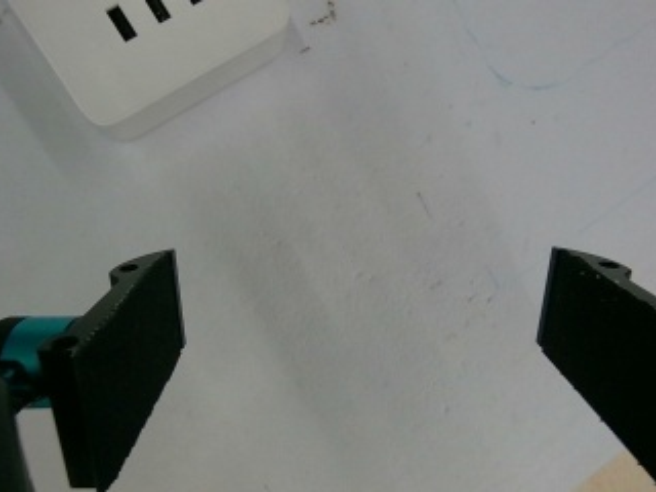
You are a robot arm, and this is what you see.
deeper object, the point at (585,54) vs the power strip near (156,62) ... the point at (585,54)
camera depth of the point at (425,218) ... 216 millimeters
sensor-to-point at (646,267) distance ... 244 millimeters
